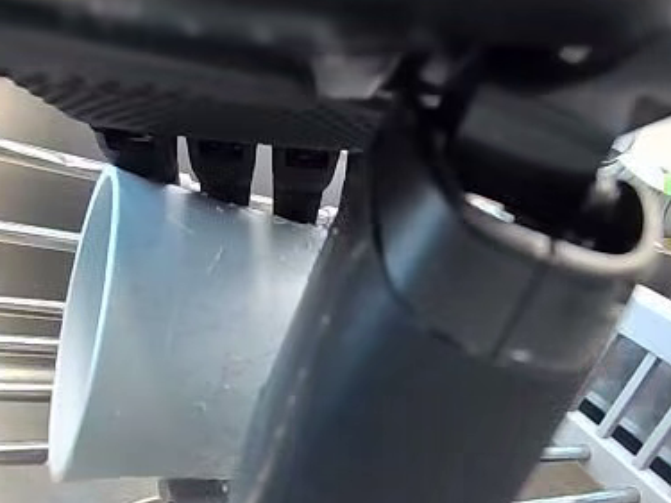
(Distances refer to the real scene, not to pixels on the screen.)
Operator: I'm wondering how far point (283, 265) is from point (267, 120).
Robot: That's roughly 43 mm.
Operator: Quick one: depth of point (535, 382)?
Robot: I'd say 66 mm.
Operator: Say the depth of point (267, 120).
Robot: I'd say 79 mm.
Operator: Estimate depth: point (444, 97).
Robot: About 62 mm.
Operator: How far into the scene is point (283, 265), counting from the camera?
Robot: Maybe 116 mm.
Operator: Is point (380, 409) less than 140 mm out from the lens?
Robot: Yep.
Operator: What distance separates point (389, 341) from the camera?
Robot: Its depth is about 62 mm.
